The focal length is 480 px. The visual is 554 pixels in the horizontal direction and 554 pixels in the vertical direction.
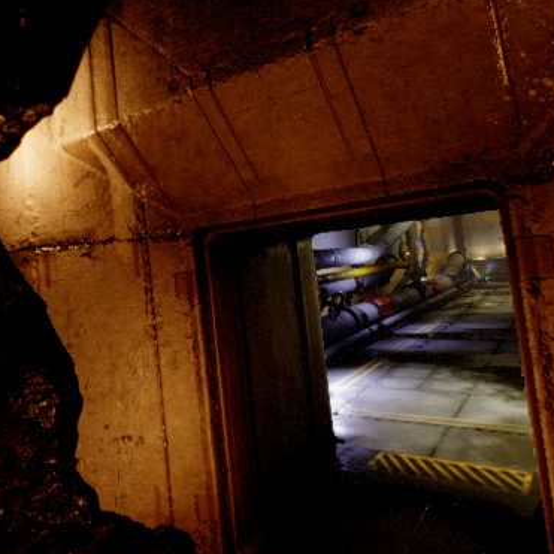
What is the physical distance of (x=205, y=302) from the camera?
350cm

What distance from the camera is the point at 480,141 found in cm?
242

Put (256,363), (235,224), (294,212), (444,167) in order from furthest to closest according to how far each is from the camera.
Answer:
(256,363) → (235,224) → (294,212) → (444,167)

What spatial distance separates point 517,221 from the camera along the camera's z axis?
2443mm

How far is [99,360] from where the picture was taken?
3365mm

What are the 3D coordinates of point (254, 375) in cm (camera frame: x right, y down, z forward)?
(-21, 79, 400)

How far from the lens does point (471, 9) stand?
200cm

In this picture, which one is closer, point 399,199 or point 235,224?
point 399,199

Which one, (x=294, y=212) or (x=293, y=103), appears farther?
(x=294, y=212)

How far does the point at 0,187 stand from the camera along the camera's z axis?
3.44 m

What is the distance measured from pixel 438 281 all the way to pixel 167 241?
2041 centimetres

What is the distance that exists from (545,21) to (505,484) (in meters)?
4.03

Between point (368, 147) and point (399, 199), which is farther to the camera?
point (399, 199)

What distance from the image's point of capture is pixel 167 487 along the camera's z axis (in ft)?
11.3

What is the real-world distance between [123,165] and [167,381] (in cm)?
158

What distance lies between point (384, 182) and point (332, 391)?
6.06 metres

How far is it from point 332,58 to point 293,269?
8.70ft

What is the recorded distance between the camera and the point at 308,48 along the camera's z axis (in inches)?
90.0

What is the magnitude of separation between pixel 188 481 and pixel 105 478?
1.94 feet

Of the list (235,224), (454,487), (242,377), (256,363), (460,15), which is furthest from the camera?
(454,487)

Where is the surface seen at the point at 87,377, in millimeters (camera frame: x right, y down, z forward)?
(-1371, 715, 3355)

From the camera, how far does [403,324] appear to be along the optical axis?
1492cm

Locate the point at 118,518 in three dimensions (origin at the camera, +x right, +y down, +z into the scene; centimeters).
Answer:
(-112, 167, 337)
